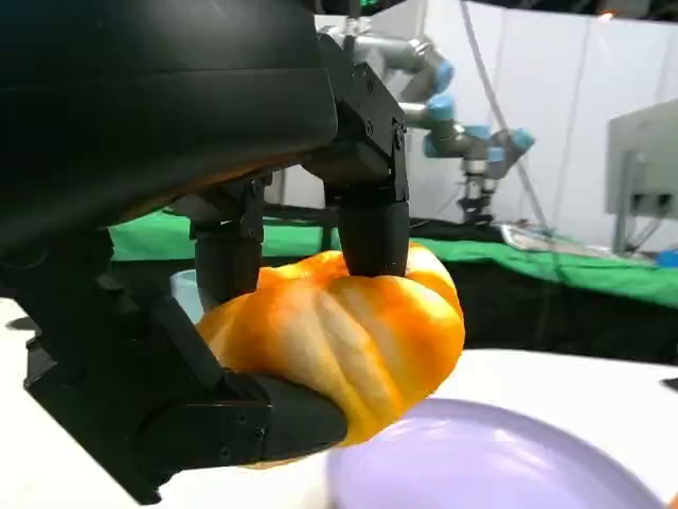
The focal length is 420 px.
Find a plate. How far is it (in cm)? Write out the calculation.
Position in the image: (498, 467)
Edges: (329, 453), (605, 453)
Apparent span = 605 - 329 = 276 px
Real span ≈ 18.7 cm
Distance from the camera = focal length × real span / apparent span = 420 × 18.7 / 276 = 28.5 cm
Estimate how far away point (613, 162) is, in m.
1.412
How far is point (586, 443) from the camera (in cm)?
29.1
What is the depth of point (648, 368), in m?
0.545
